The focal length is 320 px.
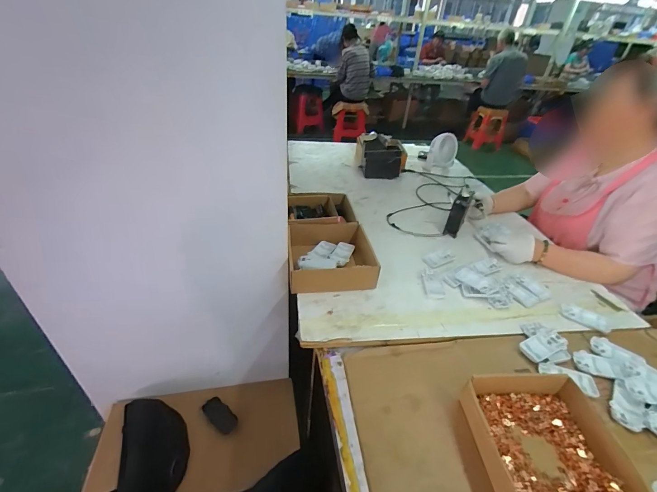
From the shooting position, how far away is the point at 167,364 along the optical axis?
0.869m

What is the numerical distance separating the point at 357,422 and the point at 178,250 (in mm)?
524

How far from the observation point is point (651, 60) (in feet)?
2.518

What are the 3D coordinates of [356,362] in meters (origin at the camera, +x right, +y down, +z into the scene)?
(0.054, 0.226, 0.627)

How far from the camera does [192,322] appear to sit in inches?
32.65

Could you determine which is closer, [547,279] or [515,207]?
[547,279]

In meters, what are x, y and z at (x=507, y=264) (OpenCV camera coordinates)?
(0.485, 0.051, 0.877)

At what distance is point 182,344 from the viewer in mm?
850

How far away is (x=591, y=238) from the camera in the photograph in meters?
0.889

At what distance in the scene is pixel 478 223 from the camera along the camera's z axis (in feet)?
3.460

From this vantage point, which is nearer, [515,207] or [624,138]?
[624,138]

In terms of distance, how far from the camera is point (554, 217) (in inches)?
39.20

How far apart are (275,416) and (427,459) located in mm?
549

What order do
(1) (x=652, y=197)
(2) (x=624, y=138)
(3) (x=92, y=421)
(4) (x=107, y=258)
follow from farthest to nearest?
(3) (x=92, y=421) > (2) (x=624, y=138) > (1) (x=652, y=197) > (4) (x=107, y=258)

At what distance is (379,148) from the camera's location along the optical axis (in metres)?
1.274

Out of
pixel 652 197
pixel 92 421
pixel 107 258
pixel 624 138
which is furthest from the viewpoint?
pixel 92 421

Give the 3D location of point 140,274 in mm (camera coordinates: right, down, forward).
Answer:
(-435, 65, 748)

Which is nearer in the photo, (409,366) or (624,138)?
(409,366)

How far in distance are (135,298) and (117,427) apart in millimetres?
394

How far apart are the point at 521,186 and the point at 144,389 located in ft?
4.392

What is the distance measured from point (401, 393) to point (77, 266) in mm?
716

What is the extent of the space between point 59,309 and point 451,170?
1.413 m

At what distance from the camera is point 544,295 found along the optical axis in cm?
79.0
